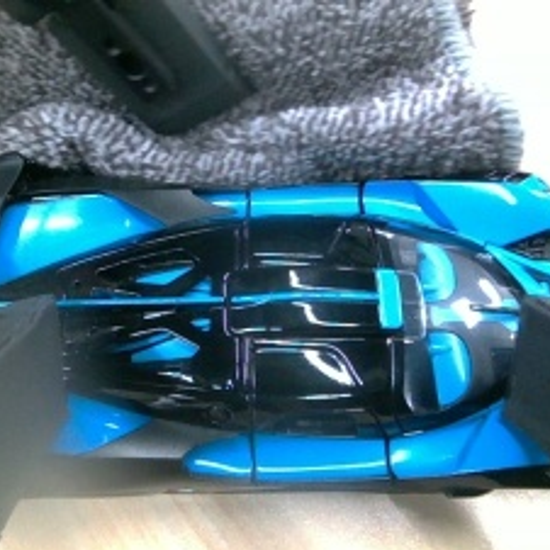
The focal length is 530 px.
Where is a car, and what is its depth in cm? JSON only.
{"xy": [290, 312], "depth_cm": 9.4}
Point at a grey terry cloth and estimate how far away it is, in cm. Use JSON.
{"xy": [373, 103], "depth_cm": 11.3}
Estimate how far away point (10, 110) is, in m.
0.12
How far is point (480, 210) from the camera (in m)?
0.11
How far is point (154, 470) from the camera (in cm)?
9.4
